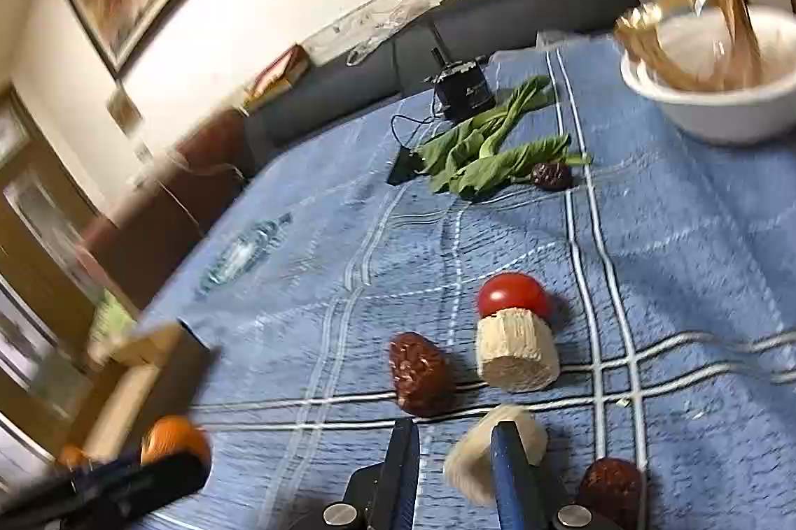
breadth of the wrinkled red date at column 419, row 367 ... 2.5 centimeters.
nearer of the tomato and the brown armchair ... The tomato.
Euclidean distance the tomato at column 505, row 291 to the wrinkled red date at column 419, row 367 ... 4.9 centimeters.
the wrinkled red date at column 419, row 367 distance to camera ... 18.2 centimeters.
